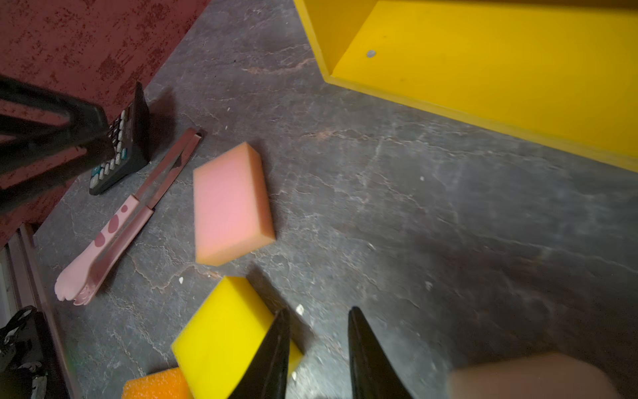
Going from the top of the image toward the bottom, which do you get to later: the pink sponge or the small yellow foam block at pixel (x=216, y=345)? Answer: the small yellow foam block
If detections are sorted by top-left-origin y in ascending order, which comes first, the small yellow foam block at pixel (x=216, y=345) or the pink sponge? Answer: the pink sponge
